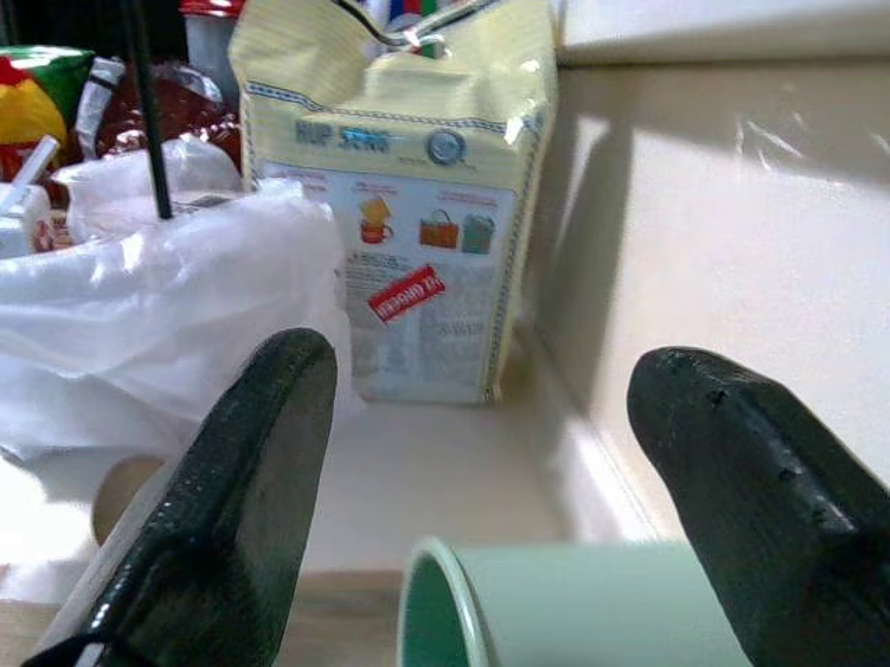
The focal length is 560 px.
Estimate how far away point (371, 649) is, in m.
0.20
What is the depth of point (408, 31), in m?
0.31
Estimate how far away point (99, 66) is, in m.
0.38
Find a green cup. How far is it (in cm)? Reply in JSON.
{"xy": [584, 606], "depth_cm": 13.3}
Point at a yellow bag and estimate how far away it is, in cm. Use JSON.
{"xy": [403, 209], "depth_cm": 28.2}
